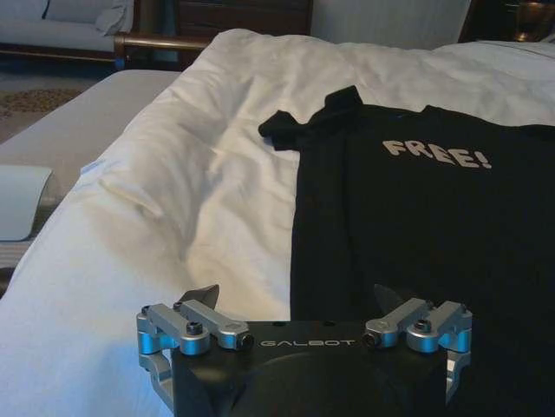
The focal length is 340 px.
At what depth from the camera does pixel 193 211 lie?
385 millimetres

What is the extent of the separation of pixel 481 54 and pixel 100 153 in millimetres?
1471

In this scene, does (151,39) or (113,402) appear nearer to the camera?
(113,402)

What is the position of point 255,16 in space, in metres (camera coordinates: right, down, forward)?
(-0.187, -1.637, 2.856)

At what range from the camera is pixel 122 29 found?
269.5 centimetres

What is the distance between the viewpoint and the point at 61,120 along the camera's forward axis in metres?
1.026

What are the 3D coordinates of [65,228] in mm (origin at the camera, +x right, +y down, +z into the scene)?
(-186, 14, 299)

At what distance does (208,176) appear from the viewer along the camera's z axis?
1.446 ft

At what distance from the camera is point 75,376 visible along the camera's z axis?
0.204m

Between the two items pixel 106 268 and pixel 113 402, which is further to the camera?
pixel 106 268

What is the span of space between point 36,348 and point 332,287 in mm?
219

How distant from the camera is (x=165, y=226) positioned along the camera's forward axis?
333mm

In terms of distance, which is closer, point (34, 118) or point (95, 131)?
point (95, 131)

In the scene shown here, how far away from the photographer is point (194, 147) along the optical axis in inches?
18.23

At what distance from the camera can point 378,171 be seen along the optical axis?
1.582ft

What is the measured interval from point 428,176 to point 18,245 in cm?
64.9

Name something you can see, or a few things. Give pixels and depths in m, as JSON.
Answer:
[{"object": "T-shirt", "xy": [434, 226], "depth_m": 0.389}]

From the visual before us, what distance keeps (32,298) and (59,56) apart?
3.242 m
